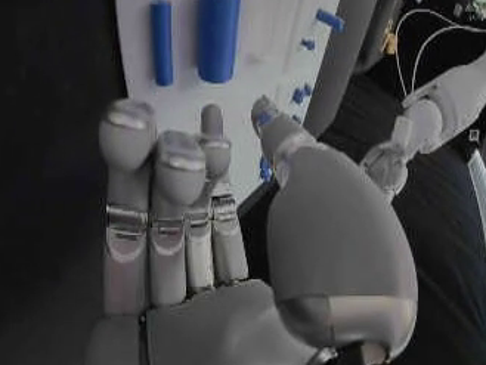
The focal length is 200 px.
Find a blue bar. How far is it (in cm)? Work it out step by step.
Location: (160, 9)
Endpoints: (160, 0), (162, 84)
Size in pixels = sqrt((162 - 160)^2 + (84 - 0)^2) = 84 px
Actual size ≈ 4.7 cm
Distance from the camera = focal length * actual size / size in pixels = 200 * 4.7 / 84 = 11.2 cm
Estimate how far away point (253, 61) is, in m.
0.221
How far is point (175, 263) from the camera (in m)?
0.084
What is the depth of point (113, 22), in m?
0.099
